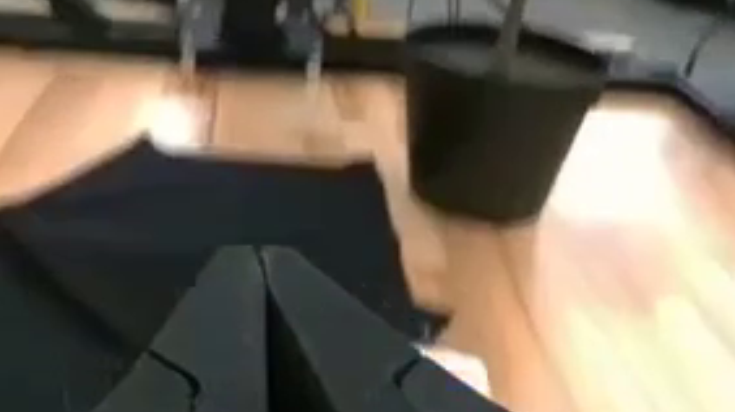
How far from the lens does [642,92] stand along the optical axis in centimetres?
79.9

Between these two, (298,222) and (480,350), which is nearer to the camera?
(480,350)

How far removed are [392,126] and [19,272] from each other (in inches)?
12.80

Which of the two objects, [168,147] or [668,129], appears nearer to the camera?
[168,147]

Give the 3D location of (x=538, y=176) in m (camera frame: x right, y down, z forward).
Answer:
(0.093, -0.018, 0.515)

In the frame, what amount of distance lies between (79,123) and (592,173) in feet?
1.165

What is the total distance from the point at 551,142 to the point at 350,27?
36.5cm

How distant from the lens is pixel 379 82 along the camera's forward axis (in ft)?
2.409

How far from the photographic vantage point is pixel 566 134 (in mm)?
503

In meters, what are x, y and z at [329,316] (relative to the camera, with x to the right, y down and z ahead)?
(-0.004, 0.011, 0.086)

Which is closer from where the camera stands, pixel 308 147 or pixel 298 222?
pixel 298 222

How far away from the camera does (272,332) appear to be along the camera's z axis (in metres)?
0.085

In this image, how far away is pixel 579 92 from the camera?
0.484 m

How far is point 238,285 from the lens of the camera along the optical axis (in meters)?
0.092

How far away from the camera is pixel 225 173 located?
1.741 feet

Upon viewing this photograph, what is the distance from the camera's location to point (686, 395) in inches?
16.21

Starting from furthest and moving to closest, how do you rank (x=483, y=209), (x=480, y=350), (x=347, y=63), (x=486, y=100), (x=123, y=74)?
(x=347, y=63) → (x=123, y=74) → (x=483, y=209) → (x=486, y=100) → (x=480, y=350)

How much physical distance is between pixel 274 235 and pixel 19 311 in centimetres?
14.9

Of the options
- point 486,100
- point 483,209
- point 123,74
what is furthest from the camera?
point 123,74

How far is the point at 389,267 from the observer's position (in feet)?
1.520

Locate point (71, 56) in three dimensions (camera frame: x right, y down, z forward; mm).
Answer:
(-254, -129, 698)

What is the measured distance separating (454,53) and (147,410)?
50.5cm

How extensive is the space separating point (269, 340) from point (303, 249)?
382 millimetres
